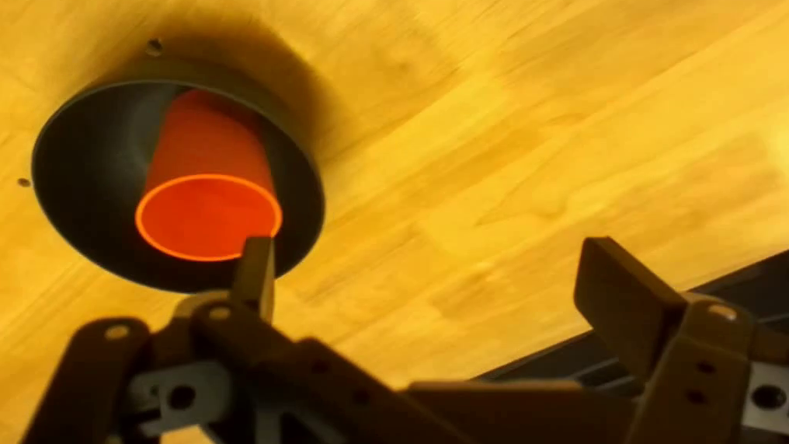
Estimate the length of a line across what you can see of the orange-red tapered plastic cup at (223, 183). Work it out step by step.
Physical size: about 7.5 cm
Endpoints: (151, 162), (276, 199)
Apparent size = sqrt((276 - 151)^2 + (199 - 162)^2) = 130 px
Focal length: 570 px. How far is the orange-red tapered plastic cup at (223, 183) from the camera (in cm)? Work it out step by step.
Distance = focal length * physical size / apparent size = 570 * 7.5 / 130 = 32.9 cm
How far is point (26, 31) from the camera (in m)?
0.346
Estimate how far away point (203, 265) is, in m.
0.416
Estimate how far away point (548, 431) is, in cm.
8.5
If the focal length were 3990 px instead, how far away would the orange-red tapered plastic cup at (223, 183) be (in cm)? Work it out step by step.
Distance = focal length * physical size / apparent size = 3990 * 7.5 / 130 = 230.2 cm
